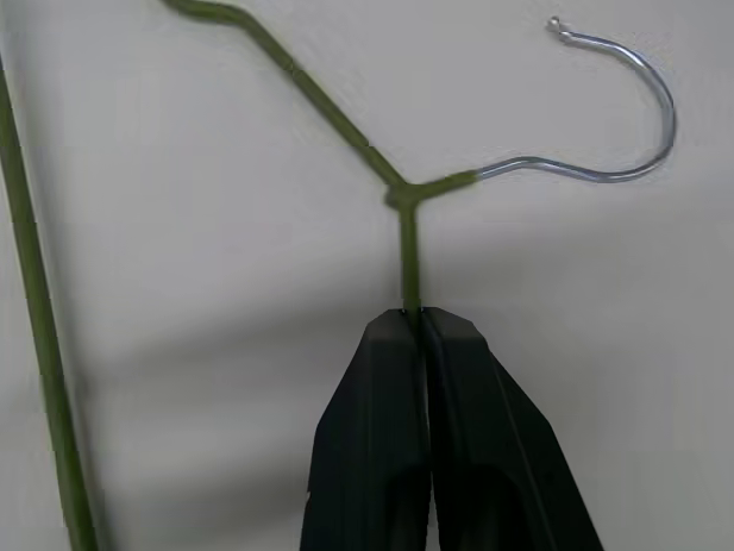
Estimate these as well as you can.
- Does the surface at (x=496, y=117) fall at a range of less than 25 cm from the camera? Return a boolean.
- True
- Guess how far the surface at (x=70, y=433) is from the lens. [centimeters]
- 9.5 cm.
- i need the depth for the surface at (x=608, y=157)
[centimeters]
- 11.0 cm.
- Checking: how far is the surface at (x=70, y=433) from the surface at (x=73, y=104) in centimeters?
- 7.1 cm.
